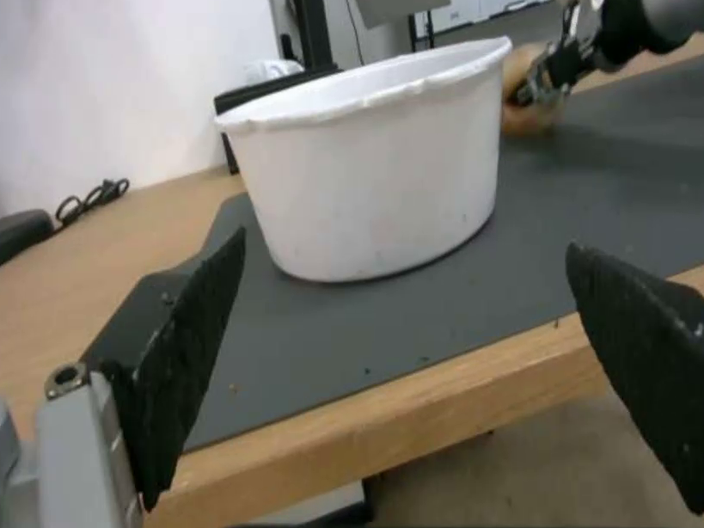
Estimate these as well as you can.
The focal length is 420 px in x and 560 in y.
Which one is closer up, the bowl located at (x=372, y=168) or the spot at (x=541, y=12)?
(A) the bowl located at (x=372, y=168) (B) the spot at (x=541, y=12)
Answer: (A)
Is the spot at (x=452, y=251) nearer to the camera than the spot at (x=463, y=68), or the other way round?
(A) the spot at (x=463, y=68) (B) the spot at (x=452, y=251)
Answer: (A)
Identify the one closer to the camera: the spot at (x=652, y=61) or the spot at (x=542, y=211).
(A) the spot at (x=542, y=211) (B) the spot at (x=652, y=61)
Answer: (A)
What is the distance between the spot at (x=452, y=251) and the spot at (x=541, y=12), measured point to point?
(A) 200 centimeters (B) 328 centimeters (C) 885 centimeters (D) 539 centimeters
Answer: (B)
